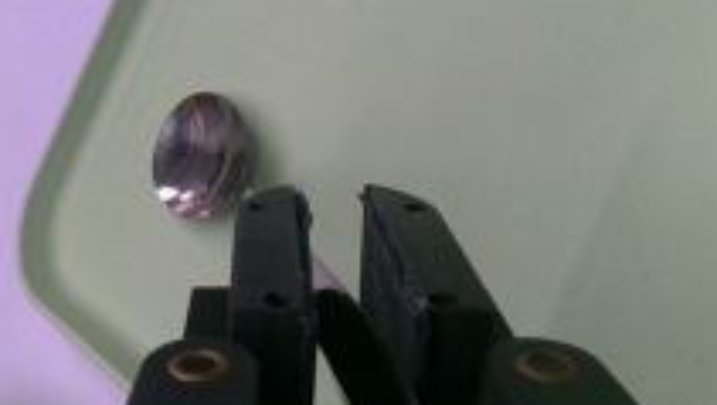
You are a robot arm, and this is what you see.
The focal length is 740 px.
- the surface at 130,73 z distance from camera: 248mm
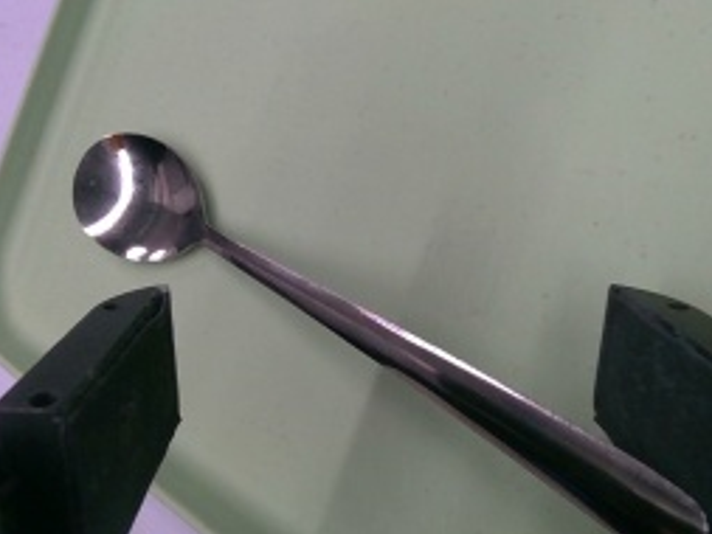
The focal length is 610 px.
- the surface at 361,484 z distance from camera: 133mm
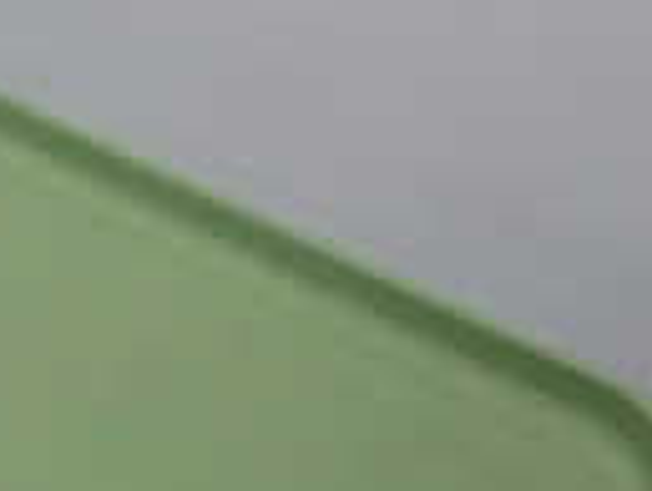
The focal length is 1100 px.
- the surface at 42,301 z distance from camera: 273mm
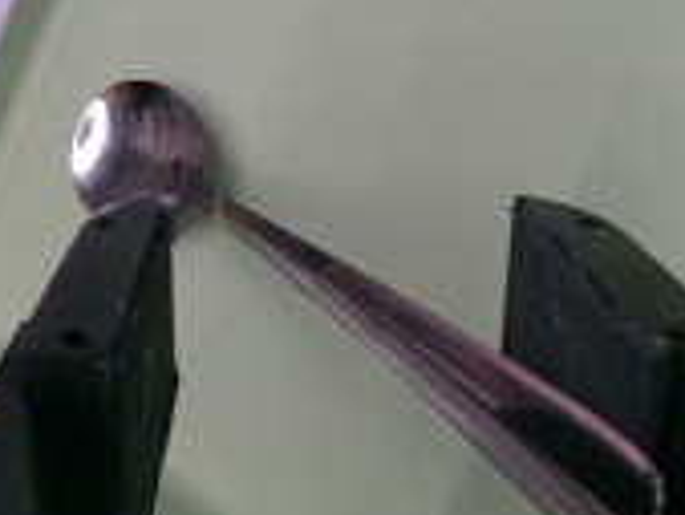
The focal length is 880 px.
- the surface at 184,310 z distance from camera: 191mm
